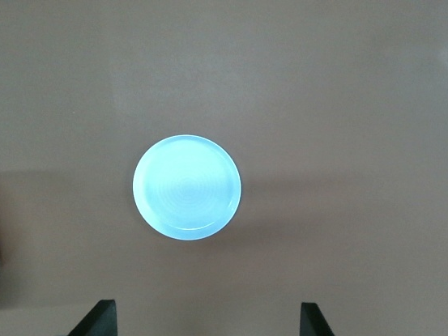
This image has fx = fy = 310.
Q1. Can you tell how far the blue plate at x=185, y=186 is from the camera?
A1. 54.9 centimeters.

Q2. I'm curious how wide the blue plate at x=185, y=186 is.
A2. 18.6 centimeters.

